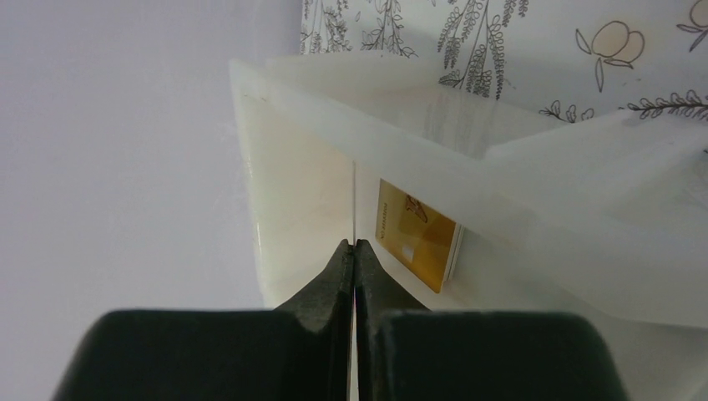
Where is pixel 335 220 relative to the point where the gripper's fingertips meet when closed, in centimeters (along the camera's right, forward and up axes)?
(-1.1, 4.5, 1.0)

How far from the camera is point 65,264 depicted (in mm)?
263

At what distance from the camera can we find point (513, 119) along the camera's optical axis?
0.124 m

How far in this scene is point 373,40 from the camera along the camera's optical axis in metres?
0.185

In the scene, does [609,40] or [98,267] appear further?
[98,267]

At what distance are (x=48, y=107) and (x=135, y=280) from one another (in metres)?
0.165

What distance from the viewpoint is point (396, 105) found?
0.459ft

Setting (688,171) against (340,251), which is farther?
(340,251)

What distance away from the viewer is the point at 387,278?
0.102 meters

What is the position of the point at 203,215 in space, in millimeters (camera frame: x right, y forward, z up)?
(-132, 308, -9)

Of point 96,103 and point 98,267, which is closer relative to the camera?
point 96,103

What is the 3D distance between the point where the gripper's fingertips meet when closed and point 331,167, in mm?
48

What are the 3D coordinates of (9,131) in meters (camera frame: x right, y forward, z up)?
(-0.191, 0.196, 0.040)

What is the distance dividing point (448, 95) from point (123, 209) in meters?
0.244

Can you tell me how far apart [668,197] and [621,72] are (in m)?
0.037

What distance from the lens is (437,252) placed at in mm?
174

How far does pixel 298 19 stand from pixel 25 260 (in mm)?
249

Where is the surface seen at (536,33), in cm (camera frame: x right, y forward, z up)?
(5.9, 11.7, 5.6)

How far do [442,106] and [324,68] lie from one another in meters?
0.047

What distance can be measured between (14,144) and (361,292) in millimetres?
230

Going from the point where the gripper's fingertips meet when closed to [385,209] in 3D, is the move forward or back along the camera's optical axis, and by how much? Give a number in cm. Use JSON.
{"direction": "forward", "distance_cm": 4.7}

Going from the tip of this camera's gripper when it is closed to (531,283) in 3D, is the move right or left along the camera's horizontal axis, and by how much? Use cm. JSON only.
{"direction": "right", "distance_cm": 7.0}

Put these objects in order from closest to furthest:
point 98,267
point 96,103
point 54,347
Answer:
1. point 96,103
2. point 98,267
3. point 54,347

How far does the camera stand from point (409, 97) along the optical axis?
0.147 metres

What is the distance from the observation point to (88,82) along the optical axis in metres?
0.202

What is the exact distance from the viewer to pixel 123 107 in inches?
8.67

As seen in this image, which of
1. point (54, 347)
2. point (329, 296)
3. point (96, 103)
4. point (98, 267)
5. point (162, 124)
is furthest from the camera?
point (54, 347)
